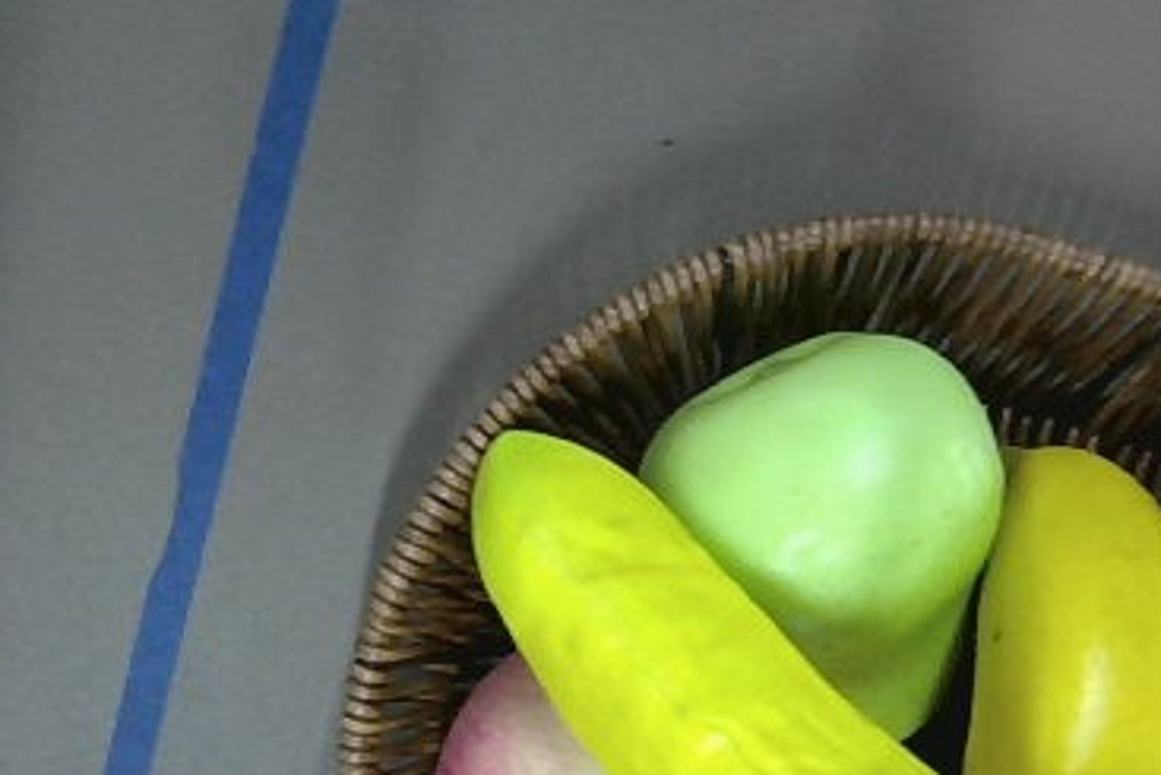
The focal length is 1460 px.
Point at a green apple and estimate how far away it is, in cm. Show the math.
Location: (833, 472)
Edge pixels: (748, 367), (966, 604)
Apparent size = sqrt((966 - 748)**2 + (604 - 367)**2) = 322 px
Real size ~ 6.2 cm
Distance from the camera = focal length * real size / apparent size = 1460 * 6.2 / 322 = 28.1 cm
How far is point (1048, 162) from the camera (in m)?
0.34
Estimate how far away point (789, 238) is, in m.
0.29
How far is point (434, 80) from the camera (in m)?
0.31
